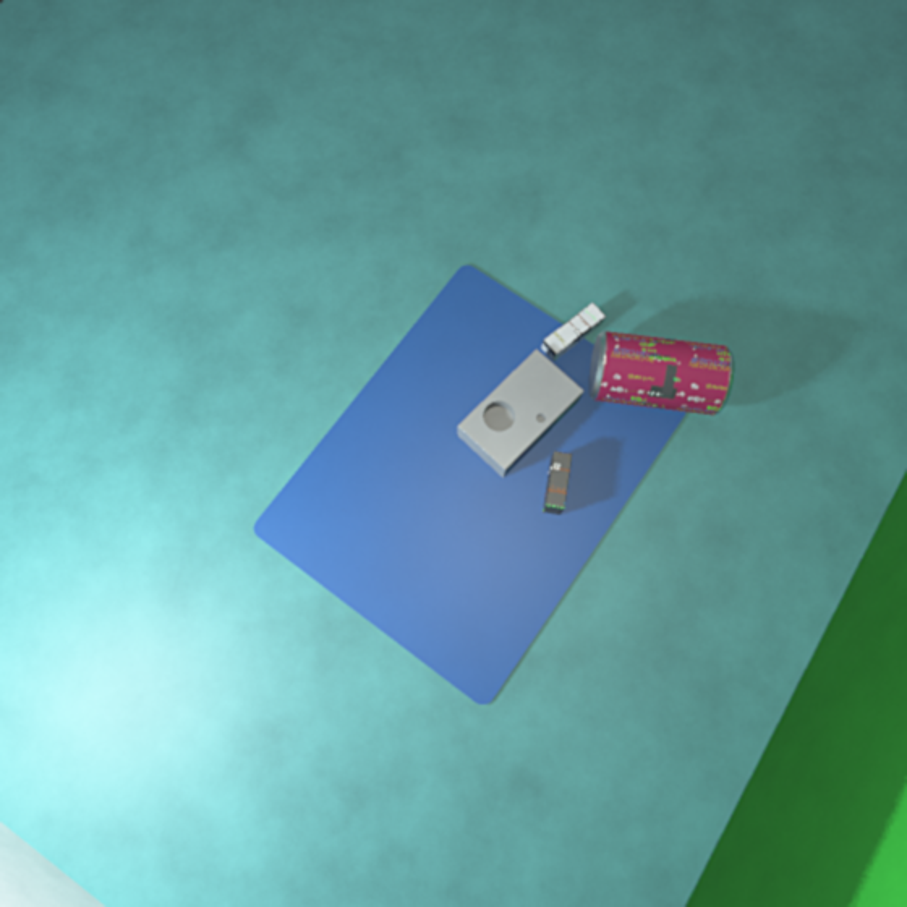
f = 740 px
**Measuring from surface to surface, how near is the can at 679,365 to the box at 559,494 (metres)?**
approx. 0.06 meters

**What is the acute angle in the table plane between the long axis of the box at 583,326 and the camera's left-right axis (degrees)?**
approx. 39°

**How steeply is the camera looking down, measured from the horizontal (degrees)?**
approx. 75°

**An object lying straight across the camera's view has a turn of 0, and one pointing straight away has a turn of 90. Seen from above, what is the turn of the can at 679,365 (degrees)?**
approx. 8°

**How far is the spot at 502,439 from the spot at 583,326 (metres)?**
approx. 0.15 meters

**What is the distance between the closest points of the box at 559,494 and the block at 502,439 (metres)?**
approx. 0.02 meters

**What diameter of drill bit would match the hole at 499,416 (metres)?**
approx. 0.03 meters

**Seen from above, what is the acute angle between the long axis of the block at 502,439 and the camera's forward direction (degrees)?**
approx. 47°

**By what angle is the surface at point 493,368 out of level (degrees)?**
approx. 0°

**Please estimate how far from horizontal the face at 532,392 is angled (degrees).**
approx. 0°

